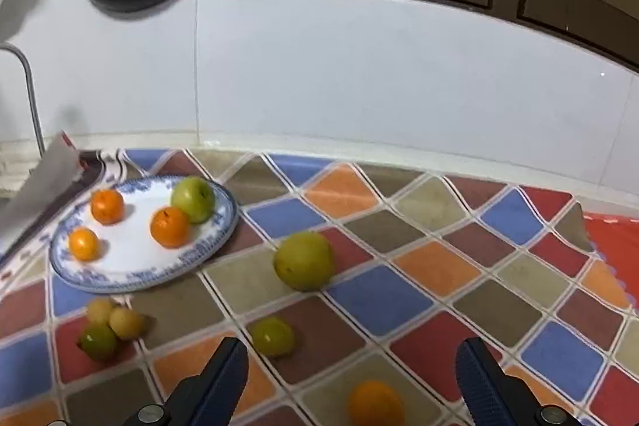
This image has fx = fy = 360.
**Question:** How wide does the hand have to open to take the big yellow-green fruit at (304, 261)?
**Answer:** About 1.9 in.

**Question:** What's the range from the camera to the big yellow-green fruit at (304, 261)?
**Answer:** About 10.9 in.

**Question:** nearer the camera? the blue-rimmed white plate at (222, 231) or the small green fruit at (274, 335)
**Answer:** The small green fruit.

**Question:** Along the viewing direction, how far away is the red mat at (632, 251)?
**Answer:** About 16.0 in.

